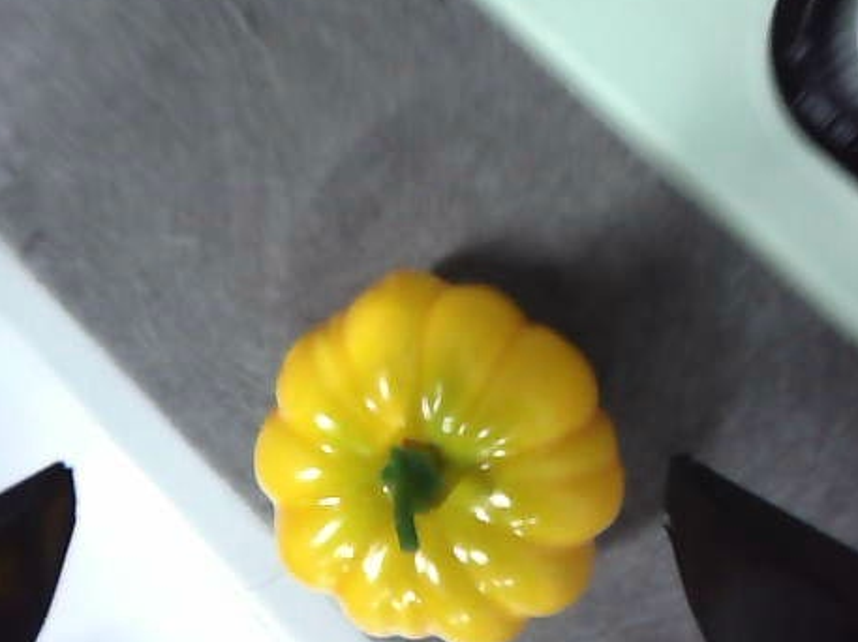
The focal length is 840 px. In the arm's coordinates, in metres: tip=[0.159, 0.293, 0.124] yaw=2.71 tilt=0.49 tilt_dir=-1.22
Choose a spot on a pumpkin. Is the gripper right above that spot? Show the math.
Pumpkin: at (440, 458)
Spot straight below the gripper: (467, 420)
Offset right in the image ≈ -0.005 m
Offset up in the image ≈ -0.009 m
Image right, in the arm's axes = (cos(yaw), sin(yaw)) = (cos(2.71), sin(2.71)) = (-0.908, 0.418)
Image up, in the arm's axes = (-sin(yaw), cos(yaw)) = (-0.418, -0.908)
Move = offset right * image right + offset up * image up = -0.005 * (-0.908, 0.418) + (-0.009) * (-0.418, -0.908) = (0.008, 0.006) m
Target = tip + move = (0.159, 0.293) + (0.008, 0.006) = (0.167, 0.299) m
Length of the move = sqrt(0.008^2 + 0.006^2) = 0.010 m
Lined up (within 0.02 m)? 0.010 < 0.02, so yes
